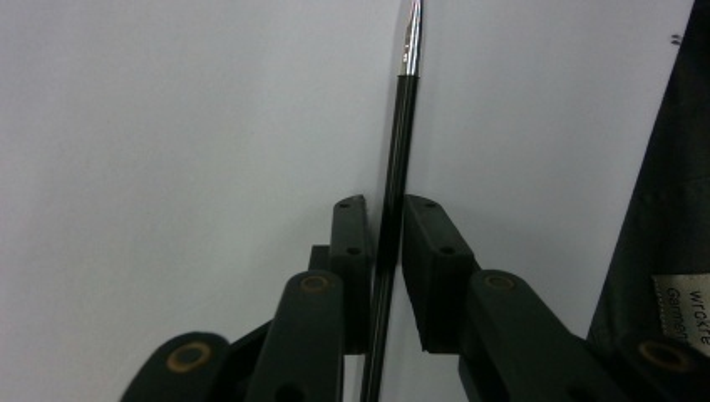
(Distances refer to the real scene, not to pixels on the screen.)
distance from pixel 154,290 to pixel 37,357? Use a full sentence.
Answer:
A straight line from pixel 154,290 to pixel 37,357 would be 4.4 centimeters long.
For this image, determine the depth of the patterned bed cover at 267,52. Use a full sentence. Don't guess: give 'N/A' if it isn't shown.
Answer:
N/A
How far off is pixel 191,317 from whoever took this picture? Use a full sentence.
Answer:
The scene depth at pixel 191,317 is 11.6 centimeters.
dist the pen at 401,149 to pixel 350,39? Use a full sentence. Don't guess: give 'N/A' if it isn't shown.
Answer:
Going straight from the pen at 401,149 to pixel 350,39 covers 3.6 centimeters.
